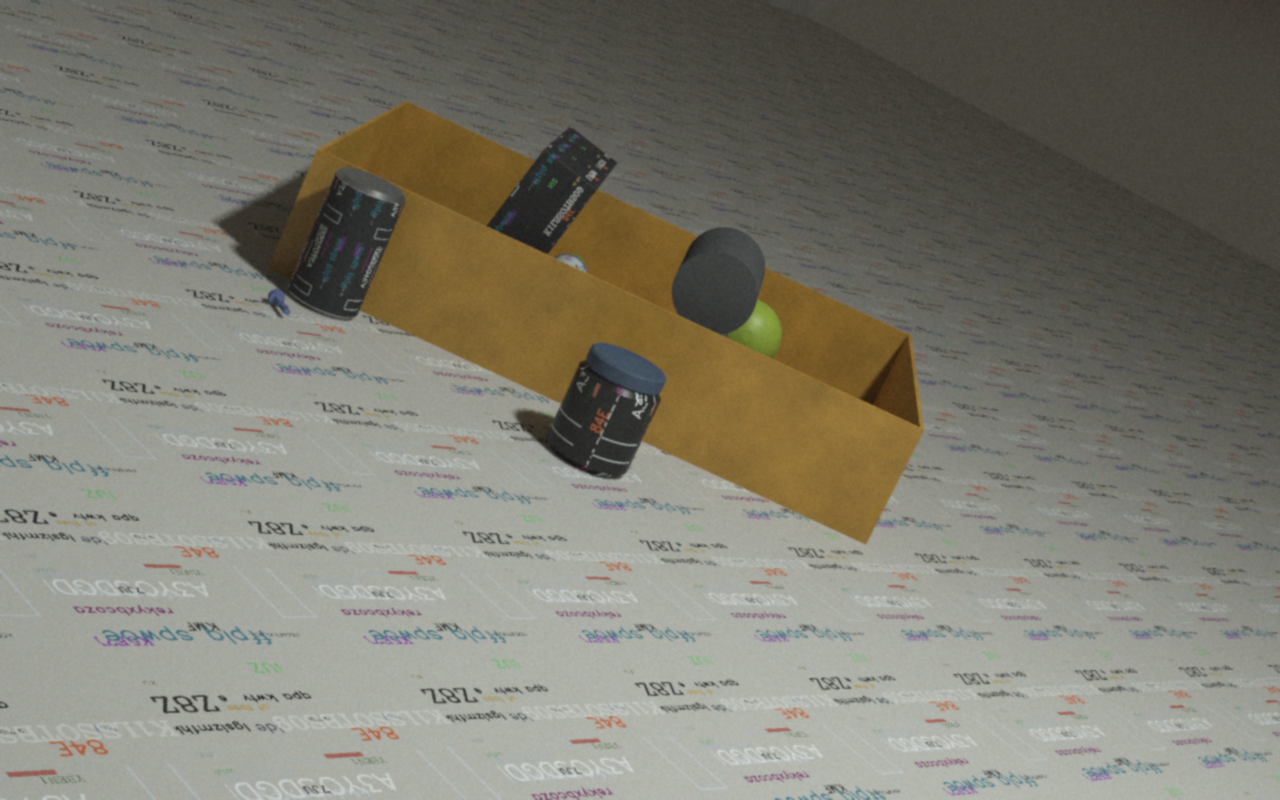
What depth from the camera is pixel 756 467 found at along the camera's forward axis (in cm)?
194.8

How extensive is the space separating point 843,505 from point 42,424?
79.7 cm

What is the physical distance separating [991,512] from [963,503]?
0.037m

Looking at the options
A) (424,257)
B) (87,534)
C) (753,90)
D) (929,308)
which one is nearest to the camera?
(87,534)

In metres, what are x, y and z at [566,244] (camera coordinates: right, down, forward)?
(-0.080, -0.168, 2.318)

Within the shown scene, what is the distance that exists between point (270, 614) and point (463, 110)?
1.864 meters

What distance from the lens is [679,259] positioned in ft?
7.580

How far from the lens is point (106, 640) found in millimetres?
1173

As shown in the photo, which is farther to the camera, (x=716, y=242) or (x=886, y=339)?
(x=886, y=339)

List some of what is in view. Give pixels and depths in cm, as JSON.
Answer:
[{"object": "mug", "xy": [719, 280], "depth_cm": 194.9}, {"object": "can", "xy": [346, 243], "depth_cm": 186.3}]

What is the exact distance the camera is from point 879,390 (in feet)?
7.628

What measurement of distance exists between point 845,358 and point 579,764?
3.608ft

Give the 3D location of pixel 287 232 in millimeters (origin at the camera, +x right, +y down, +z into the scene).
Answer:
(-319, -151, 1936)

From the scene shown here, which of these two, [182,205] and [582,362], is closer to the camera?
[582,362]

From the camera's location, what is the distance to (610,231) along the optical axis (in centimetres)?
231.0

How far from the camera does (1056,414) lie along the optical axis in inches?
114.04

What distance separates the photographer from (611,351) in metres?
1.809

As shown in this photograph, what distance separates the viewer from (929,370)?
110.30 inches
